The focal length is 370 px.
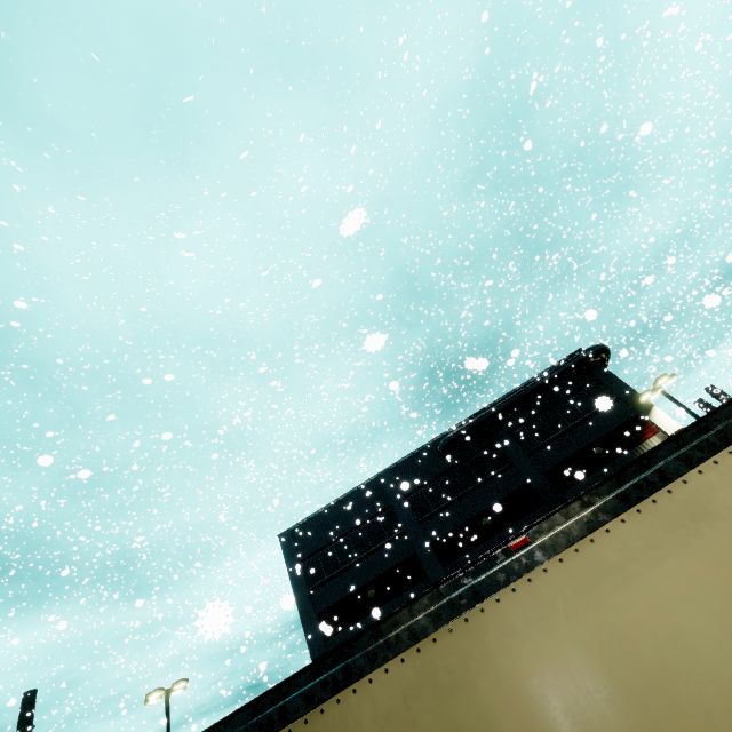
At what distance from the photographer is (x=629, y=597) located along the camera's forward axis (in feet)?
7.09

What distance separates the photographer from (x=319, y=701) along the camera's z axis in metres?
2.35

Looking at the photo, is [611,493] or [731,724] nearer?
[731,724]

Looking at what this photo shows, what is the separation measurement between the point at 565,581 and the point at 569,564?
106 millimetres

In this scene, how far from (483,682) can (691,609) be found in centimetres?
124

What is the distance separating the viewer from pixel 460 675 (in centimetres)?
221

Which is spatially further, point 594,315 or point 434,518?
point 434,518

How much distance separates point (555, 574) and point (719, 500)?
1.11 m

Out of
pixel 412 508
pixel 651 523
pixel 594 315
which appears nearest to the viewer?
pixel 651 523

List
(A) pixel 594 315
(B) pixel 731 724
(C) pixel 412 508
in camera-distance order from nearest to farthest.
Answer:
1. (B) pixel 731 724
2. (A) pixel 594 315
3. (C) pixel 412 508

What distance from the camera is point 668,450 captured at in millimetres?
2553

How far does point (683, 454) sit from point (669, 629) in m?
1.07

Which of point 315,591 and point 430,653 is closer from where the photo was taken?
point 430,653

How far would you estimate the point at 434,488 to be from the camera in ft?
78.8

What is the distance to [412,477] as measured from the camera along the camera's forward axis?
81.5 ft

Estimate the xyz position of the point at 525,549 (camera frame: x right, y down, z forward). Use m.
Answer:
(1.07, 1.23, 2.46)

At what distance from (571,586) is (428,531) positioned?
877 inches

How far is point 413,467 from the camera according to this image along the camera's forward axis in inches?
993

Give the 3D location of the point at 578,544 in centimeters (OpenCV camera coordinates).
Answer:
(138, 117, 238)

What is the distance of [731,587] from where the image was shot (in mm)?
2045

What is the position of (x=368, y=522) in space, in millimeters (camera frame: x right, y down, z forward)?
(183, 9984, 23406)

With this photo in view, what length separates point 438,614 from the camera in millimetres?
2408

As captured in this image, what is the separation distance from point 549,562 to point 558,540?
152 mm
